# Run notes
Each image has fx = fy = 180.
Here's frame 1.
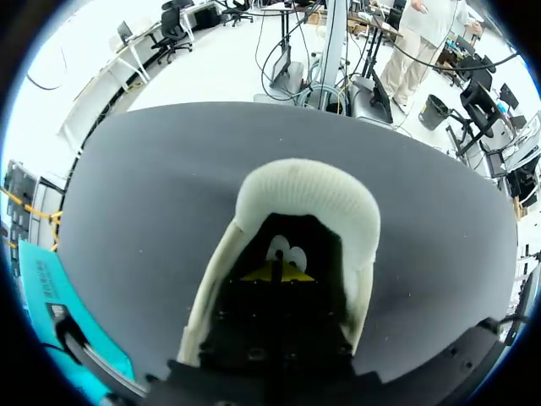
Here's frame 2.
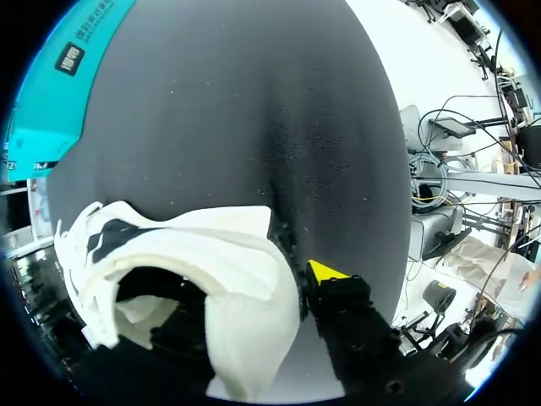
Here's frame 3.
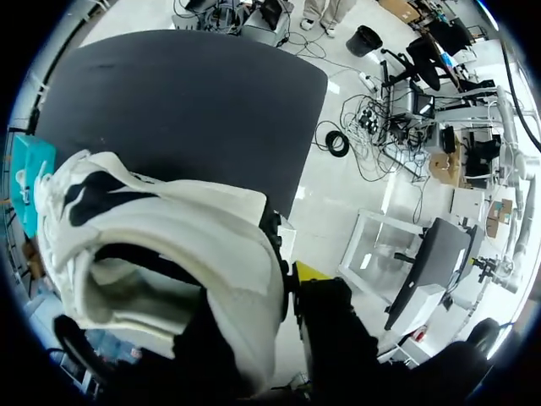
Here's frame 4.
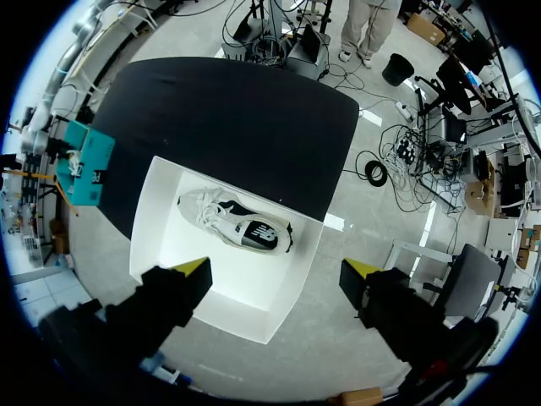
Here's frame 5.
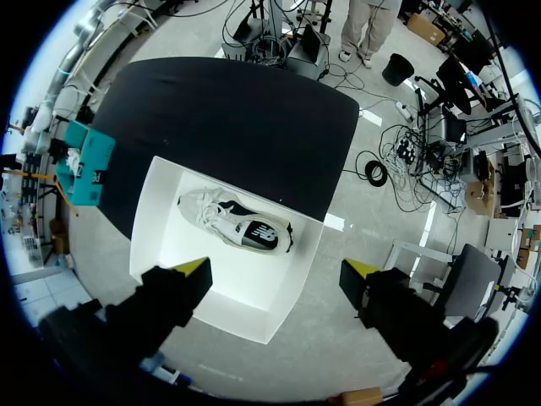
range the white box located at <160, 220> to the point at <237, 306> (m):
0.317
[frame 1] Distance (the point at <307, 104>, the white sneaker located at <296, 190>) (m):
1.018
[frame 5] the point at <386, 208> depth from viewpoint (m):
1.179
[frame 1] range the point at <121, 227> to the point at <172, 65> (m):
2.961
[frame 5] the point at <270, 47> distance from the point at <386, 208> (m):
1.546
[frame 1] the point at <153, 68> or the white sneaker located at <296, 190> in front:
white sneaker located at <296, 190>
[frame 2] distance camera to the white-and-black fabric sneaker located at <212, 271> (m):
0.064
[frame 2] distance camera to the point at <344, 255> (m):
0.147
